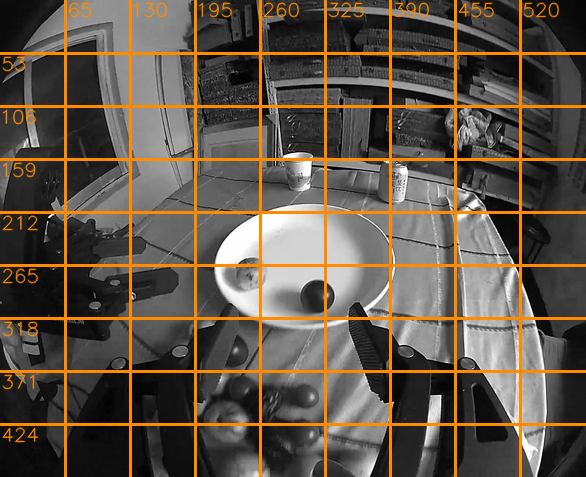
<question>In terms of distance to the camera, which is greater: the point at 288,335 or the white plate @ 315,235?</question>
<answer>the white plate @ 315,235</answer>
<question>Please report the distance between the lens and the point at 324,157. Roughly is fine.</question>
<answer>53 inches</answer>
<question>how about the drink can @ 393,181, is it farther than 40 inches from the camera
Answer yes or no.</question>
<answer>no</answer>
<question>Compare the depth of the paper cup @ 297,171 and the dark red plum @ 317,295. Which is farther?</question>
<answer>the paper cup</answer>
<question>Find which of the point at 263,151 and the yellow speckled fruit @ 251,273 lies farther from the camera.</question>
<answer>the point at 263,151</answer>
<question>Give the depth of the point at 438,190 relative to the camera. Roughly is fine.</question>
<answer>19 inches</answer>
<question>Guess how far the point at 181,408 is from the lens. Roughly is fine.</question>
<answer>2 inches</answer>
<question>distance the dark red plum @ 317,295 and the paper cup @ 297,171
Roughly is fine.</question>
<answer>14 inches</answer>
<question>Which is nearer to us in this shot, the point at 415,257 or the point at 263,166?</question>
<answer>the point at 415,257</answer>
